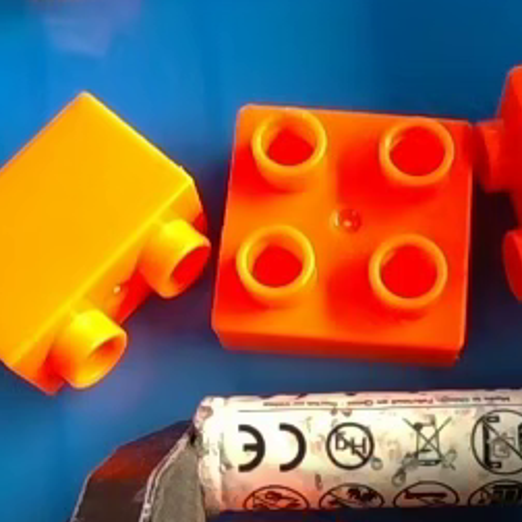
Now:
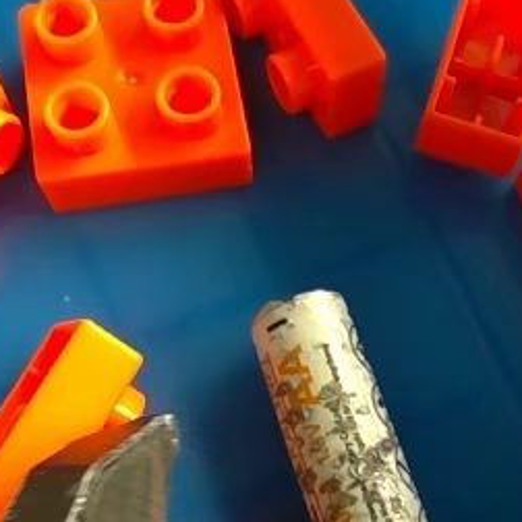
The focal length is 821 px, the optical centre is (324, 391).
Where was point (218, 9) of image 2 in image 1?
[466, 160]
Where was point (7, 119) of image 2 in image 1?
[197, 243]
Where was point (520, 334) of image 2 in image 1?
out of view
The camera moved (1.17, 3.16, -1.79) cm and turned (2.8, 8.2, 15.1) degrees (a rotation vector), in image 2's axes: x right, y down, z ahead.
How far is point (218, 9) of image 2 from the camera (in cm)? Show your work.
Match in image 1: (466, 160)
Lens distortion: small
With the camera's turn undone = (466, 160) rotated by (-2.8, -8.2, -15.1) degrees = (289, 191)
Disparity in y = 191 - 9 = 182 px
Pixels from centre = 191 - 391 = -200 px
Depth = (focal length * move down - pixels from centre * move ahead) / disparity = (821 * 3.16 - (-200) * (-1.79)) / 182 = (2594.36 - 358) / 182 = 2236.36 / 182 = 12.3 cm
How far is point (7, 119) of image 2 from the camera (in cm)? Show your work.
Match in image 1: (197, 243)
Lens distortion: small
With the camera's turn undone = (197, 243) rotated by (-2.8, -8.2, -15.1) degrees = (45, 334)
Disparity in y = 334 - 119 = 215 px
Pixels from centre = 334 - 391 = -57 px
Depth = (focal length * move down - pixels from centre * move ahead) / disparity = (821 * 3.16 - (-57) * (-1.79)) / 215 = (2594.36 - 102.03) / 215 = 2492.33 / 215 = 11.6 cm
